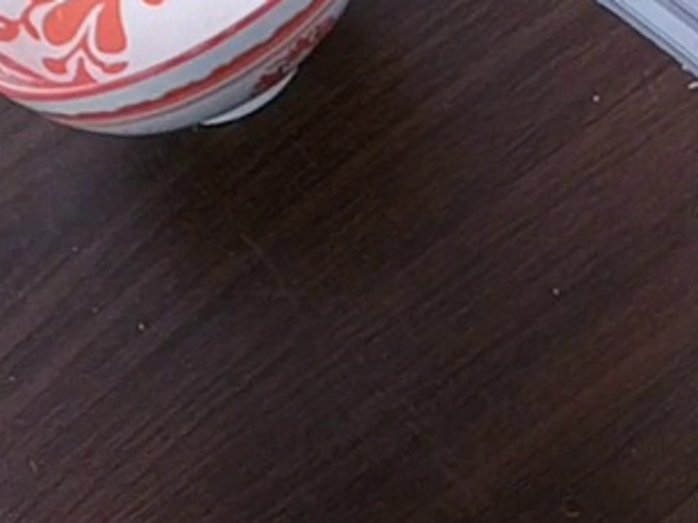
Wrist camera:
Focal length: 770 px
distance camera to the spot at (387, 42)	0.216 metres
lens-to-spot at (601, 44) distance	0.198 metres
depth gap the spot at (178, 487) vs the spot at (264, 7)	0.024 metres
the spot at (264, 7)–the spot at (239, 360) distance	0.082 metres
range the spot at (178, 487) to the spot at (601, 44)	0.158 metres
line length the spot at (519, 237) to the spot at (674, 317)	0.041 metres
